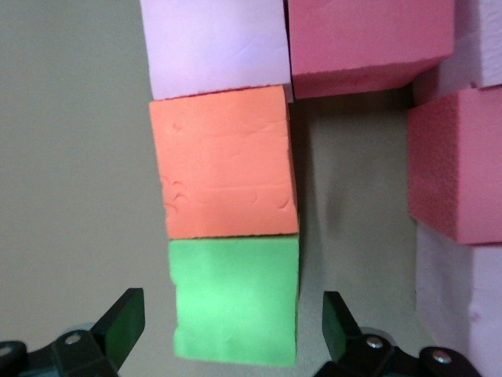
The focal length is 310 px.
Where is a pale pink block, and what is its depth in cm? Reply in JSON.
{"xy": [222, 45], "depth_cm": 12.1}
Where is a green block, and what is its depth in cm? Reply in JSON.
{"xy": [236, 283], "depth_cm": 13.2}
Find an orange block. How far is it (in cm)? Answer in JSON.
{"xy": [223, 145], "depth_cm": 12.8}
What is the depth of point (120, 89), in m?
0.189
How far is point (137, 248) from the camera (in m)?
0.204
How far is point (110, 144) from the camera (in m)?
0.195
